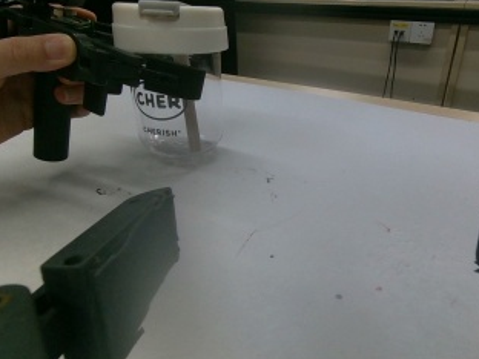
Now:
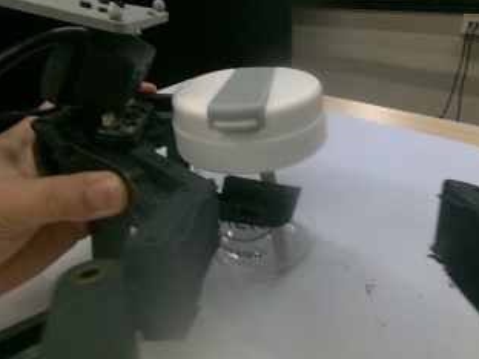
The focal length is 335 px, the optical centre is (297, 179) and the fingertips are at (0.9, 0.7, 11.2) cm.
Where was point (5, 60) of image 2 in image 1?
out of view
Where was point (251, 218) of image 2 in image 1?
[167, 84]
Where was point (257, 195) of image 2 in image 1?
[173, 69]
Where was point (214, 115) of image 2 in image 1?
[143, 5]
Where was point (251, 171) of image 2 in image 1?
[168, 52]
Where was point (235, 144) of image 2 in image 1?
[158, 29]
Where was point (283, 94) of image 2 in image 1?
[194, 6]
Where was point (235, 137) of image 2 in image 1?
[158, 23]
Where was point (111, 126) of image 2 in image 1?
[61, 17]
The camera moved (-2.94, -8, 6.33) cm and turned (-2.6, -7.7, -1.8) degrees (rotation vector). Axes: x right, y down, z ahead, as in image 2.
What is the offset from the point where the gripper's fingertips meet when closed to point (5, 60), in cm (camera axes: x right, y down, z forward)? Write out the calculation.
Same point in image 1: out of view, so can't triangulate
Depth by eye: about 16.3 cm
Right of the camera: about -14.4 cm
Down from the camera: about -5.8 cm
Offset = (right, down, depth) - fingertips = (-14.4, -5.8, 16.3) - (0.9, 0.7, 11.2) = (-15.3, -6.5, 5.1) cm
If I closed now, would that point be between the fingertips? no
